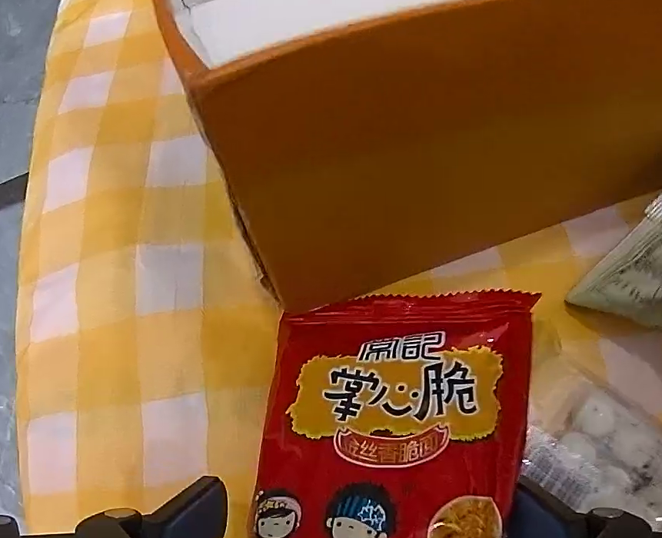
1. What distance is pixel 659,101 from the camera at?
Along the camera's viewing axis, pixel 659,101 is 15.7 cm out.
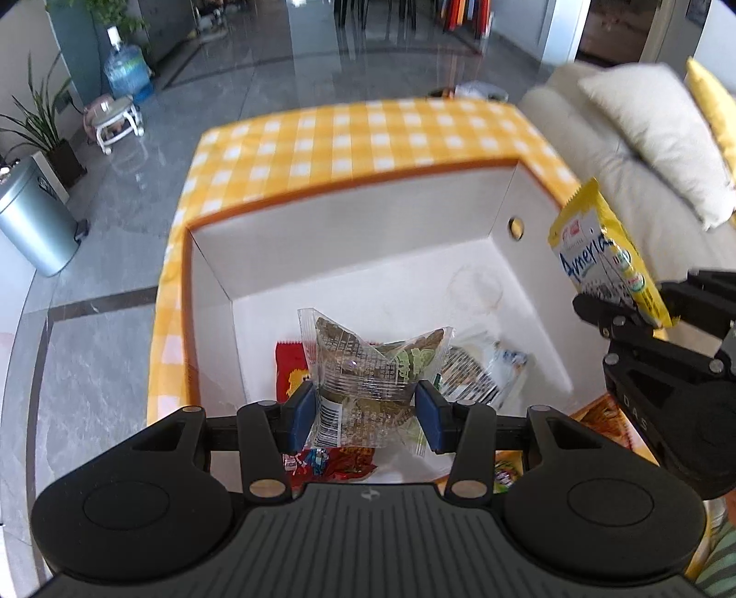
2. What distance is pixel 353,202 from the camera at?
Along the camera's viewing axis, pixel 353,202 is 26.3 cm out.
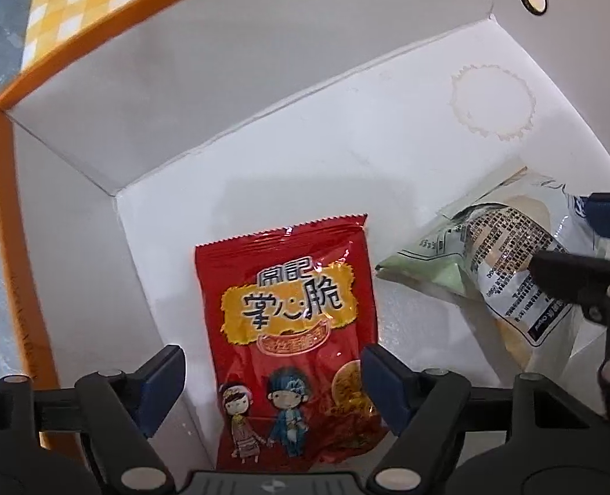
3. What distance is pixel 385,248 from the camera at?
Along the camera's viewing axis, pixel 385,248 is 22.1 cm out.
